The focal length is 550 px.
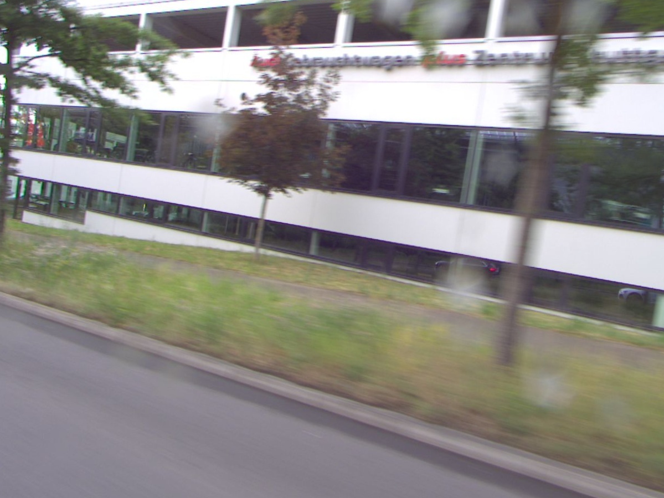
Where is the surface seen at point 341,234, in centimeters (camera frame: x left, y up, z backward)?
(-40, 51, -2017)

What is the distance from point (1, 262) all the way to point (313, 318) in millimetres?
6808

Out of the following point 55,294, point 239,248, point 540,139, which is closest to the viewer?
point 540,139

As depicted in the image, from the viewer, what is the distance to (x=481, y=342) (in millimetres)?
7527

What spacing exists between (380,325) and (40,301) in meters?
5.17

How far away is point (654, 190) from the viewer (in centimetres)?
2306

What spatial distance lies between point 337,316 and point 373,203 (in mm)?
12757

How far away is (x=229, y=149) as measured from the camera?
17.2 metres

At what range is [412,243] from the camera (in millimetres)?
18475

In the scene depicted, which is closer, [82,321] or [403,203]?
[82,321]

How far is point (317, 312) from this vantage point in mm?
7031

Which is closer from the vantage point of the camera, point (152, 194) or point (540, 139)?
point (540, 139)

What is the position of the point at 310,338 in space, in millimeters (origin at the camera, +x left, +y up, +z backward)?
(235, -990, -6344)

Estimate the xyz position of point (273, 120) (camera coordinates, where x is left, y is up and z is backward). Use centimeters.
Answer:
(174, 371, -1660)

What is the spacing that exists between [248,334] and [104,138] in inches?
1562

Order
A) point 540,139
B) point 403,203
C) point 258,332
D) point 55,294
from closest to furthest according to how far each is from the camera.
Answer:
point 540,139, point 258,332, point 55,294, point 403,203

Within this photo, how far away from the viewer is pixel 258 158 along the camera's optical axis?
54.6 ft

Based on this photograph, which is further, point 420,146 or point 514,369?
point 420,146

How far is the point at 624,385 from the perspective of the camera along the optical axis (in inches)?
220

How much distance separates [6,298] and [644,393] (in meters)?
8.84

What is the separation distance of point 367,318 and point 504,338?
1.91 metres

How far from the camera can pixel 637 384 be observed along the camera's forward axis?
529cm

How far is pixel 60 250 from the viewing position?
1118 cm
